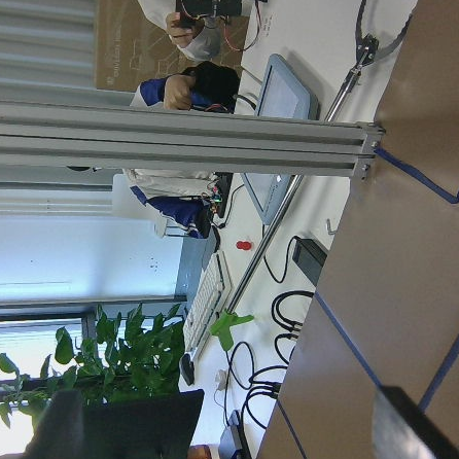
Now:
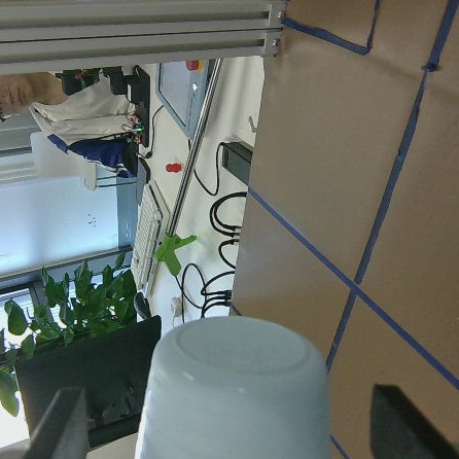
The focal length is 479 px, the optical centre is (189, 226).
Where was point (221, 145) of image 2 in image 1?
[295, 238]
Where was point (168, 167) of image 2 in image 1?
[238, 243]
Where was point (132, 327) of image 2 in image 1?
[173, 397]
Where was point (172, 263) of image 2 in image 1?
[225, 339]
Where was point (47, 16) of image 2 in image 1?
[159, 125]
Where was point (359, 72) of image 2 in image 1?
[445, 218]
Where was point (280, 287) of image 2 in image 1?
[331, 400]
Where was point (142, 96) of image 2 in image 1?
[226, 172]
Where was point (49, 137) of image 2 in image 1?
[132, 188]
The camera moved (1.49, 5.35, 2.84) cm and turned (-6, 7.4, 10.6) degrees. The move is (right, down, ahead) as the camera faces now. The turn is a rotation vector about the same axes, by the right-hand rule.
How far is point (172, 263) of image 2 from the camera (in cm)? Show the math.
Same point in image 1: (225, 339)
Lens distortion: small
Corrected for the turn = (225, 339) rotated by (6, -7.4, -10.6) degrees = (178, 284)
Disparity in y = 284 - 263 = 21 px
Pixels from centre = 284 - 226 = 58 px
Depth = (focal length * move down - pixels from centre * move ahead) / disparity = (479 * 5.35 - 58 * 2.84) / 21 = (2562.65 - 164.72) / 21 = 2397.93 / 21 = 114.2 cm
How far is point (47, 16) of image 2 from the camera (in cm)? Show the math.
Same point in image 1: (159, 125)
Lens distortion: small
Corrected for the turn = (159, 125) rotated by (6, -7.4, -10.6) degrees = (71, 82)
Disparity in y = 82 - 16 = 66 px
Pixels from centre = 82 - 226 = -144 px
Depth = (focal length * move down - pixels from centre * move ahead) / disparity = (479 * 5.35 - (-144) * 2.84) / 66 = (2562.65 - (-408.96)) / 66 = 2971.61 / 66 = 45.0 cm
